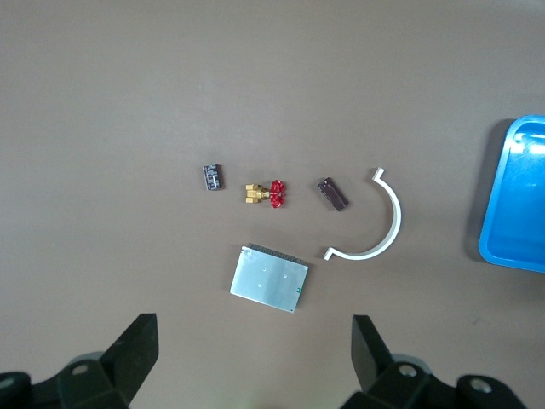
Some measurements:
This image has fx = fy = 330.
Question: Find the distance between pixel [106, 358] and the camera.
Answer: about 0.116 m

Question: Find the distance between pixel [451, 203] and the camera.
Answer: about 0.612 m

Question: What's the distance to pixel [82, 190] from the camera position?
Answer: about 0.681 m

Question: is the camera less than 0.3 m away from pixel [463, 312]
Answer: no

